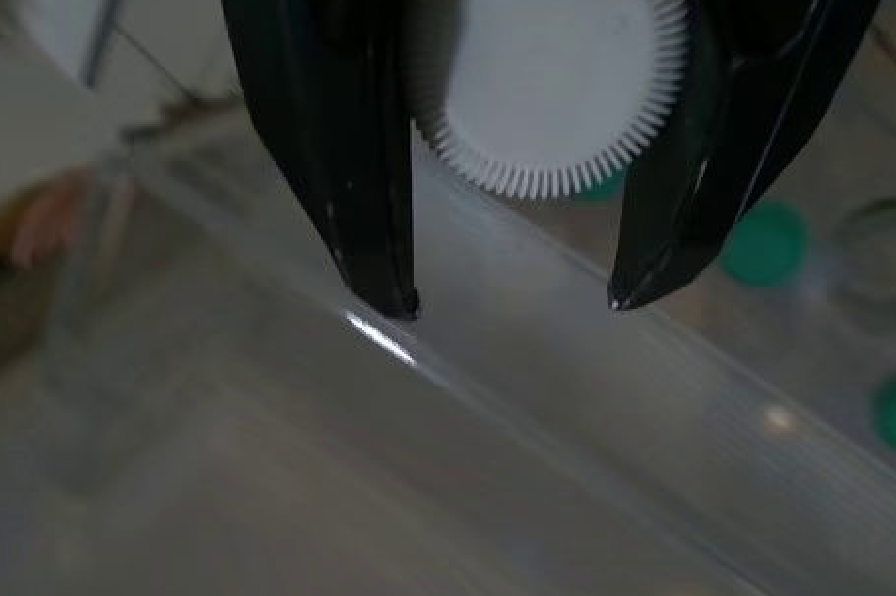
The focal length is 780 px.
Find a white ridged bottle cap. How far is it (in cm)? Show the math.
Position in the image: (542, 46)
Edge pixels: (406, 54), (684, 54)
Apparent size = 684 − 406 = 278 px
Real size ≈ 2.7 cm
Distance = focal length × real size ÷ apparent size = 780 × 2.7 ÷ 278 = 7.6 cm
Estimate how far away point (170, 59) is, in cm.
90.1
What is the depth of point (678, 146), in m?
0.081
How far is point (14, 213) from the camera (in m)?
0.767
